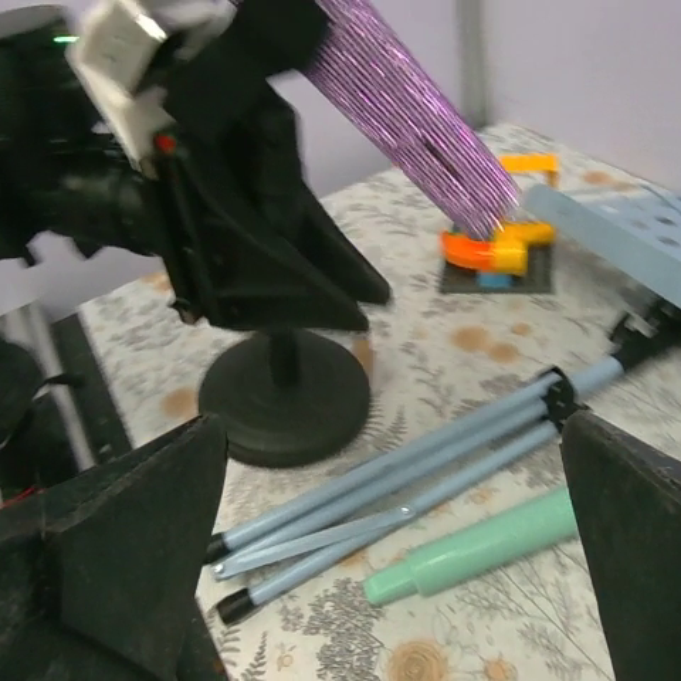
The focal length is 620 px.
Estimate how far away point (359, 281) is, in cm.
31.8
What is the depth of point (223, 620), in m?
0.439
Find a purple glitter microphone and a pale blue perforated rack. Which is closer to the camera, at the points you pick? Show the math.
Purple glitter microphone: at (368, 77), depth ≈ 25.6 cm
Pale blue perforated rack: at (677, 258), depth ≈ 49.9 cm
Compare the depths: 25.6 < 49.9
Closer: purple glitter microphone
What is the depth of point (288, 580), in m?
0.453
